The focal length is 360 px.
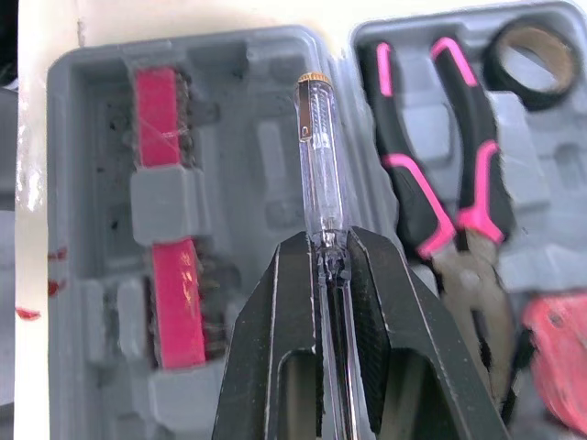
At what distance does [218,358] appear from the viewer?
13.5 cm

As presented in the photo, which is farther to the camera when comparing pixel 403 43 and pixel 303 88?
pixel 403 43

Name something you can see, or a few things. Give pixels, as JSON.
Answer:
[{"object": "clear-bodied tester screwdriver", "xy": [318, 156]}]

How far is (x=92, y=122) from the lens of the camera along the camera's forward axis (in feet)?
0.518

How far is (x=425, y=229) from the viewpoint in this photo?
0.467 feet

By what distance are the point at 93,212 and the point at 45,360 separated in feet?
0.211

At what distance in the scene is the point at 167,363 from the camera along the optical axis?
13.3 cm

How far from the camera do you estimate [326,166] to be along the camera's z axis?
10.1 centimetres

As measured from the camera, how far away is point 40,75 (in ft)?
0.565

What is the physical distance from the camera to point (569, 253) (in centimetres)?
14.5

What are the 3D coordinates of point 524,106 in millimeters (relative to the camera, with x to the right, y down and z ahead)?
(104, -50, 158)

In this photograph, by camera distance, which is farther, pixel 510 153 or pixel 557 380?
pixel 510 153

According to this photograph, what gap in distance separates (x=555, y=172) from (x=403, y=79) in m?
0.078

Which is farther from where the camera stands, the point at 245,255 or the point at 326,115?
the point at 245,255

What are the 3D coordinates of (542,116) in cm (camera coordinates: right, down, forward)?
(11.3, -4.6, 15.8)

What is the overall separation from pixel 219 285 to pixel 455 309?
93 millimetres

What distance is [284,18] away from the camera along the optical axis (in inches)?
6.92
